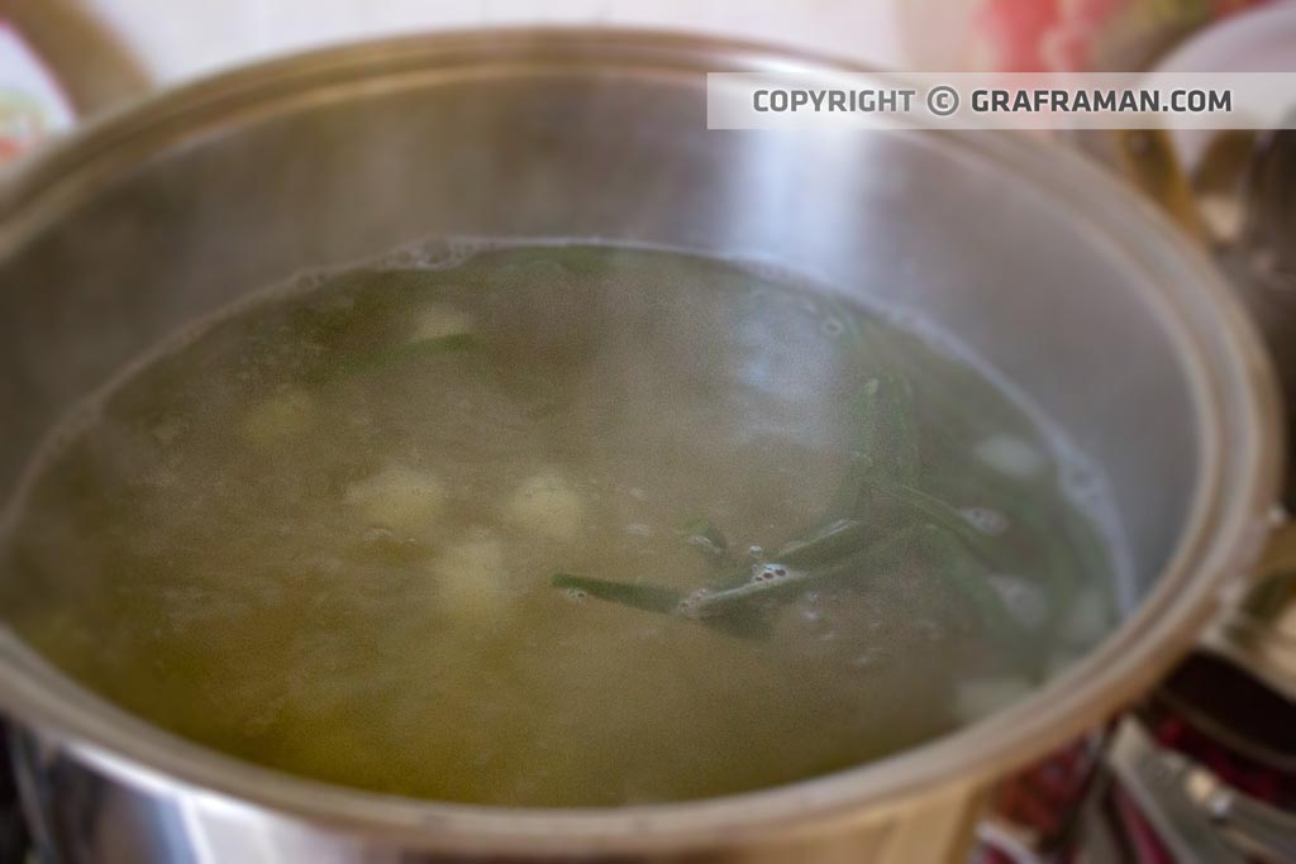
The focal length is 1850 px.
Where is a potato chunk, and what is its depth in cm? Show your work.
Pixel: (399, 499)
Endpoints: (346, 493), (444, 502)
Apparent size = sqrt((444 - 346)^2 + (502 - 493)^2) = 98 px
Actual size: about 2.5 cm
Depth = focal length * actual size / apparent size = 1850 * 2.5 / 98 = 47.2 cm
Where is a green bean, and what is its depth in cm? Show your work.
Pixel: (624, 592)
Endpoints: (551, 580), (681, 602)
Apparent size = sqrt((681 - 551)^2 + (602 - 580)^2) = 132 px
Actual size: about 3.1 cm
Depth = focal length * actual size / apparent size = 1850 * 3.1 / 132 = 43.4 cm
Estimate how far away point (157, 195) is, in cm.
47.3
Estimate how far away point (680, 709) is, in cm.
41.0
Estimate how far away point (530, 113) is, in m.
0.52
